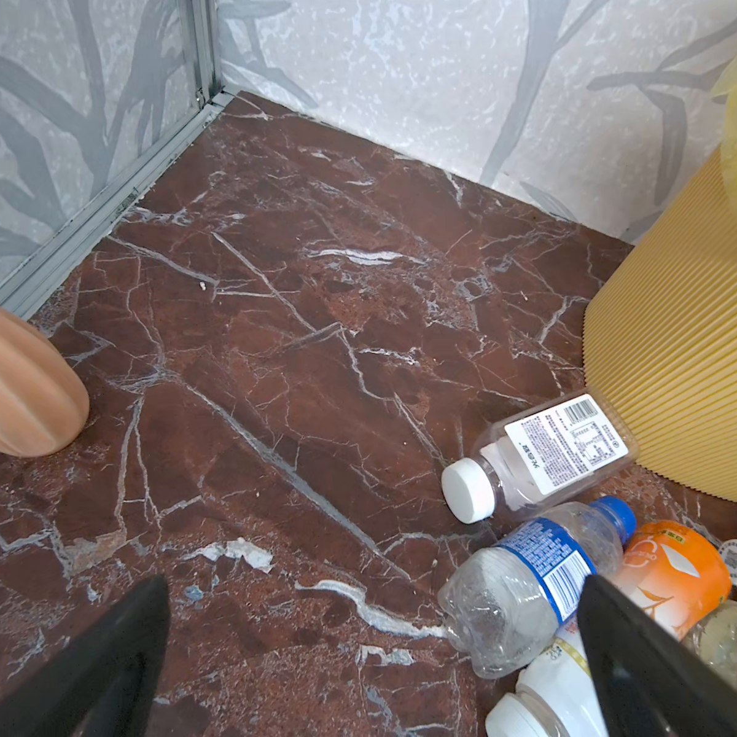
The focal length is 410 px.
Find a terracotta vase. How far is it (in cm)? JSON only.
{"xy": [3, 382], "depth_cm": 20.8}
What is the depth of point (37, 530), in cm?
25.1
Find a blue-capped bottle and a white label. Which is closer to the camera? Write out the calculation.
Blue-capped bottle: pixel (511, 594), depth ≈ 23.9 cm
White label: pixel (568, 441), depth ≈ 31.9 cm
Compare the depths: 23.9 < 31.9
Answer: blue-capped bottle
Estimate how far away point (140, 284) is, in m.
0.35
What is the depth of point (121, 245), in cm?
36.6
